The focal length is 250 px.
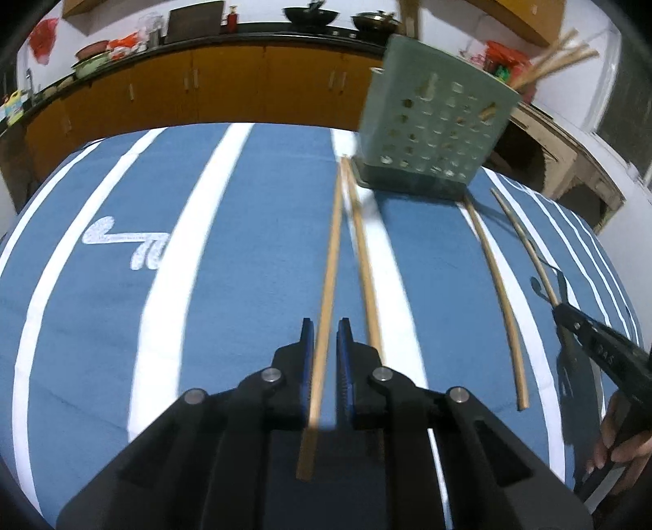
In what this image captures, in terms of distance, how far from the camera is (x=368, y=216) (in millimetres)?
198

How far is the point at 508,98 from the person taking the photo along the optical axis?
0.138 metres

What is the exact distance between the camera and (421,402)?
0.065 meters

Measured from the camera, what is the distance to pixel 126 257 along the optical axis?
13.5 cm

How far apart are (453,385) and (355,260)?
10.3 cm

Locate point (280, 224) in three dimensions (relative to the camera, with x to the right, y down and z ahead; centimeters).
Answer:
(-3.2, -3.0, 17.7)

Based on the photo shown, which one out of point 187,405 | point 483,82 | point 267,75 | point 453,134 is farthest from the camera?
point 267,75

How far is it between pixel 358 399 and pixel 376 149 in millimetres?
192

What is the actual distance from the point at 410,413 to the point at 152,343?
0.127m

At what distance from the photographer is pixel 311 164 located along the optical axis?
234 millimetres

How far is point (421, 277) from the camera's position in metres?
0.167

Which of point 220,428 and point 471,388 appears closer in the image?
point 220,428

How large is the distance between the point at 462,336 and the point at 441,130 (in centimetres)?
16.7

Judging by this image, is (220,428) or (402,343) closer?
(220,428)

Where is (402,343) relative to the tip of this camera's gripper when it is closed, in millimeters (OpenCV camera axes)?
(45, 9, 4)

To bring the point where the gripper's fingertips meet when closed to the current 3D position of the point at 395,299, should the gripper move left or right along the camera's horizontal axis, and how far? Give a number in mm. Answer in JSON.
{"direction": "right", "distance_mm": 45}

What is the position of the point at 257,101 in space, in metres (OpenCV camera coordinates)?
(-0.353, -0.859, 1.069)

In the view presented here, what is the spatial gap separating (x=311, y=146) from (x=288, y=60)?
3.563ft

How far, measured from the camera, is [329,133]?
291mm

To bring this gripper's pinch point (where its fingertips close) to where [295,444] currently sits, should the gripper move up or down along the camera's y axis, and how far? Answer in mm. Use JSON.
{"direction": "down", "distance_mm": 47}

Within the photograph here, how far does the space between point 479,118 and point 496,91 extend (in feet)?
0.111

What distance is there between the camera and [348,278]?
6.17 inches

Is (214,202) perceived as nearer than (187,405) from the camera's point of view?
No

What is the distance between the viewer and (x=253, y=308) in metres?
0.134

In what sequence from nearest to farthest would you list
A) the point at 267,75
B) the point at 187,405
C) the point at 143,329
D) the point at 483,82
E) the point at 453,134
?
the point at 187,405
the point at 143,329
the point at 483,82
the point at 453,134
the point at 267,75

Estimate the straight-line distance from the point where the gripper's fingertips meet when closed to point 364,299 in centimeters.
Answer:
3.3

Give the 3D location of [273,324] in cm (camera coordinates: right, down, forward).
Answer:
(-2.8, 3.1, 13.0)
